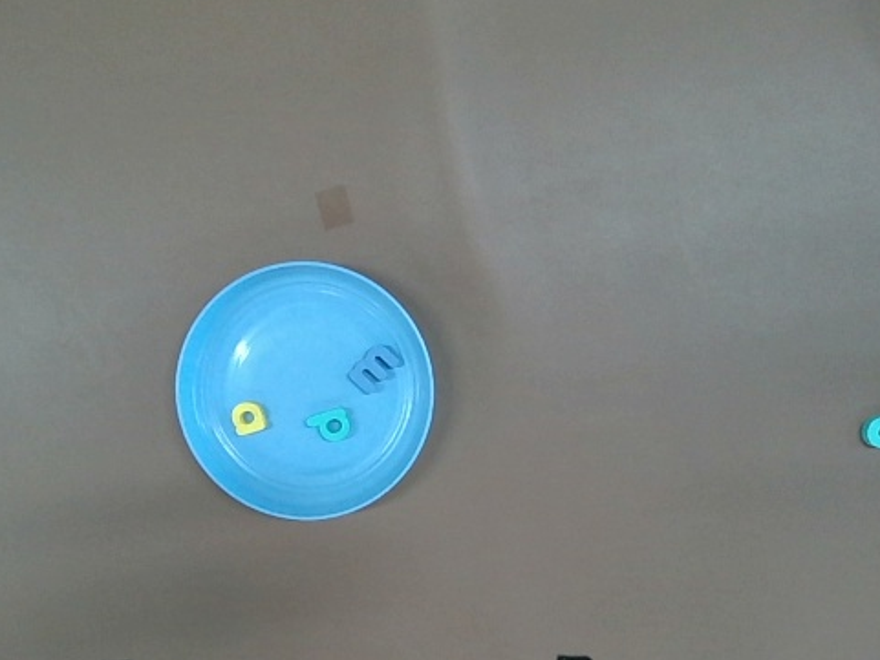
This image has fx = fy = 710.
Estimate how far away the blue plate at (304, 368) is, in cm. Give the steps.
True span ≈ 19.8 cm
Edge pixels: (304, 262), (304, 518)
Span in pixels = 518 − 262 = 256 px
Distance = focal length × true span ÷ span in pixels = 710 × 19.8 ÷ 256 = 54.9 cm
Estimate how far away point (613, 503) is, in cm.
56.6
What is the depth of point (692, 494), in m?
0.563
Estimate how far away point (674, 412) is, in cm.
55.6
